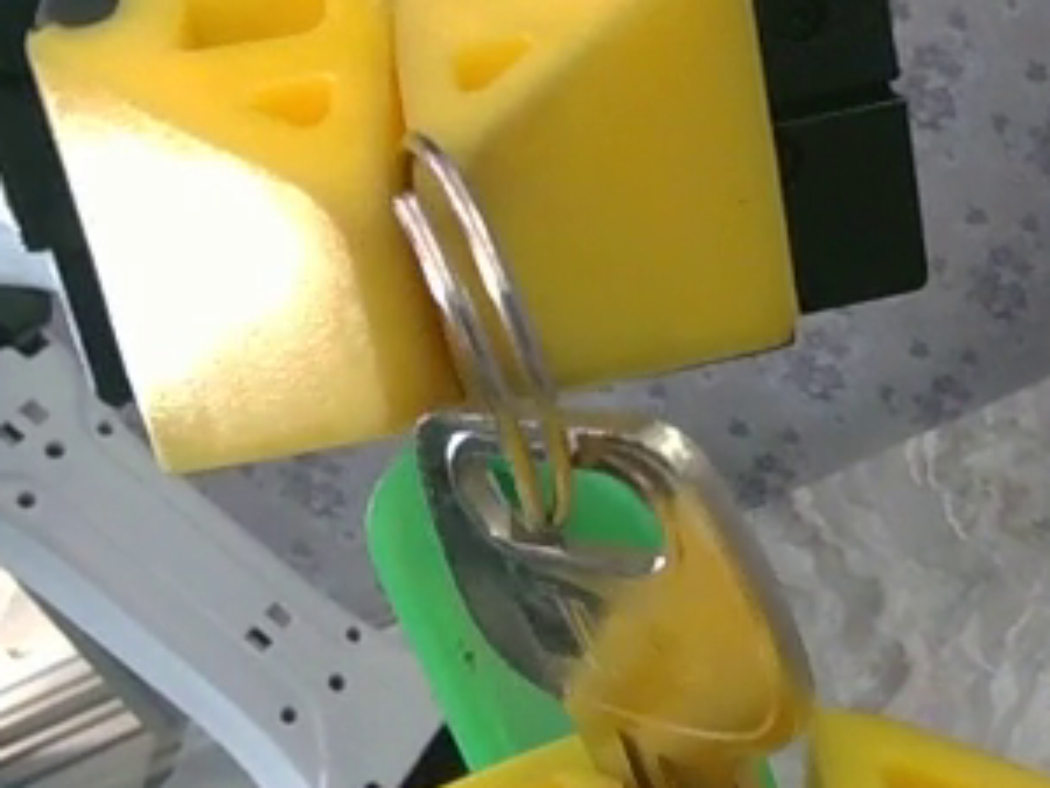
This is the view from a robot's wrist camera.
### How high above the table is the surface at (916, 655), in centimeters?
0.0 centimeters

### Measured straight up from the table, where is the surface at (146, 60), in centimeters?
43.0 centimeters

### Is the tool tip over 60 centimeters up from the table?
No

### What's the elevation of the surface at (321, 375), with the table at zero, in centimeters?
41.1 centimeters

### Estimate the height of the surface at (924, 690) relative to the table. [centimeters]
0.0 centimeters

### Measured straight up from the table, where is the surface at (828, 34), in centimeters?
39.1 centimeters

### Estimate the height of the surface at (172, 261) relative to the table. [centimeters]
41.9 centimeters

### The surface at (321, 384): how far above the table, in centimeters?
41.1 centimeters

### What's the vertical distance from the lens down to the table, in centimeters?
44.3 centimeters

